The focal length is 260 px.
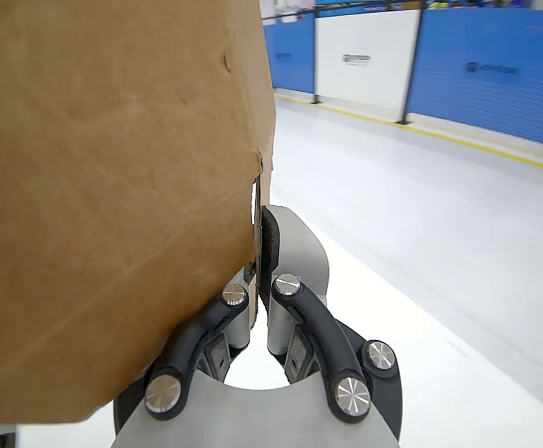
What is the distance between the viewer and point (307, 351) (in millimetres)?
78

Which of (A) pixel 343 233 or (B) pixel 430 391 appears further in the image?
(A) pixel 343 233

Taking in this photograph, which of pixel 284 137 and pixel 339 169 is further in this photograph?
pixel 284 137

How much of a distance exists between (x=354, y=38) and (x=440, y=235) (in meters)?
2.31

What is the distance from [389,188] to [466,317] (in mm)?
1009

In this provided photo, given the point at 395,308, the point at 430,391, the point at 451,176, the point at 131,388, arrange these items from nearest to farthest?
the point at 131,388, the point at 430,391, the point at 395,308, the point at 451,176

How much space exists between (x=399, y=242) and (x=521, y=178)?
3.979ft

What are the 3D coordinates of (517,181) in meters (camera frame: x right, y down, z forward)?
(1.729, -0.292, 1.747)

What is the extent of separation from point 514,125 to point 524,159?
283 millimetres

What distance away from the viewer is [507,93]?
6.057 ft

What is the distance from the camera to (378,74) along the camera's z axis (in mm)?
2579

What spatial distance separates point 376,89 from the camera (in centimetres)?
268.0

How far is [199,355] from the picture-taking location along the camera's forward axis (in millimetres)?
73

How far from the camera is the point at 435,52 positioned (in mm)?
2091

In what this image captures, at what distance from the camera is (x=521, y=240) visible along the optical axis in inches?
53.61

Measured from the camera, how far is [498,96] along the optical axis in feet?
6.23

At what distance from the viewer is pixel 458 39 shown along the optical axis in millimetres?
1927

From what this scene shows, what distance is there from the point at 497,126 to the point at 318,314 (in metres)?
2.75

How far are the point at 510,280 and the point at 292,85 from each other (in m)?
3.46

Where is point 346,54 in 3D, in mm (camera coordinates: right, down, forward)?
(790, -1837, 2752)

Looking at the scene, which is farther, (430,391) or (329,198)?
(329,198)

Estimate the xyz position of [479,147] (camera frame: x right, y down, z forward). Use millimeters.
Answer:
(1770, -652, 2158)

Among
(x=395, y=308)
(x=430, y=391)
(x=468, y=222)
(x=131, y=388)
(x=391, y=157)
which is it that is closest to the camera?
(x=131, y=388)
